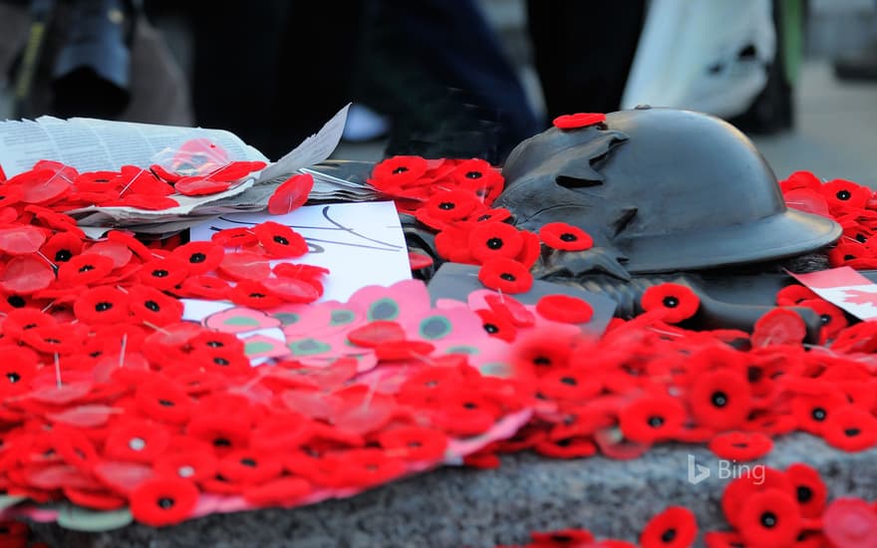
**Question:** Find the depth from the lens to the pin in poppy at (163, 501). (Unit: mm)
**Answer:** 1108

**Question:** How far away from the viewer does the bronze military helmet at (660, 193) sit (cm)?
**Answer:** 140.0

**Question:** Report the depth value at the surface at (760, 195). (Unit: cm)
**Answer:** 141.0

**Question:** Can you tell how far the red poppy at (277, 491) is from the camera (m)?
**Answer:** 1.105

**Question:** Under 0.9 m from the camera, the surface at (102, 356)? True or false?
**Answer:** false

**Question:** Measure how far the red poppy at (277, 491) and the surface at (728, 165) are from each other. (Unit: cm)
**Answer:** 50.4

